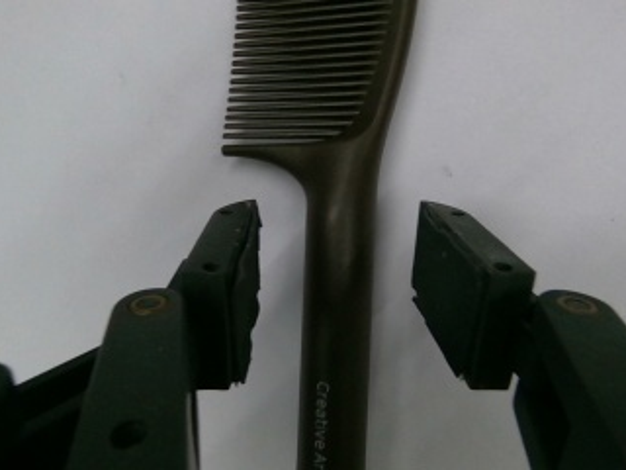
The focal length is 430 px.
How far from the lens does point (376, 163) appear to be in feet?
0.33

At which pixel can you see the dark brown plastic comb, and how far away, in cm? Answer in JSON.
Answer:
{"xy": [339, 196], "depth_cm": 9.9}

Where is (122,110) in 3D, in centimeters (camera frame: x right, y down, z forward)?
(-6.1, -4.0, 13.4)

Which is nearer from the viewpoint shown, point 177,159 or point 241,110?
point 241,110

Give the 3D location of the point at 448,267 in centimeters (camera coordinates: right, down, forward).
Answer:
(2.7, 0.6, 8.5)

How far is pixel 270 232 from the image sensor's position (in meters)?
0.13

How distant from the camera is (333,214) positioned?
99mm

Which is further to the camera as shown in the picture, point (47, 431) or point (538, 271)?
point (538, 271)

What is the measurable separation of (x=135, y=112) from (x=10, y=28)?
2.14 inches

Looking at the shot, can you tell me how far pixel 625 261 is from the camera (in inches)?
4.38

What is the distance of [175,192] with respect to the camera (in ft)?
0.43

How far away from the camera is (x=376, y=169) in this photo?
103 millimetres

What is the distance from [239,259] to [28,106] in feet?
0.36

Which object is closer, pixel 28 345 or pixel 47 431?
pixel 47 431

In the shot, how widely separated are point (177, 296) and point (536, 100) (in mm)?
103

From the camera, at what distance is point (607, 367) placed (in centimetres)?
5.7

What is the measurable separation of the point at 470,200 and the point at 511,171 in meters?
0.01

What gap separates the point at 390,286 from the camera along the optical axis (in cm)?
12.2
